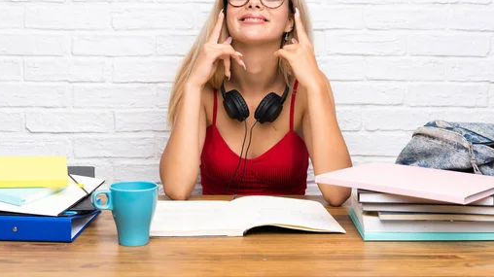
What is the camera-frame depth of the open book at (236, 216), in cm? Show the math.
Edges: (151, 220), (329, 214)
Real size across the line of sight ≈ 34.9 cm
Size in the image = √((329 - 151)² + (220 - 214)²) = 178 px
Focal length ≈ 610 px
Distance from the camera = focal length × real size / size in the image = 610 × 34.9 / 178 = 119.6 cm
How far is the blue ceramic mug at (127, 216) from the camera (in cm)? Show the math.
Edges: (91, 199), (157, 199)
Real size across the line of sight ≈ 11.2 cm
Size in the image = 157 - 91 = 66 px
Distance from the camera = focal length × real size / size in the image = 610 × 11.2 / 66 = 103.5 cm
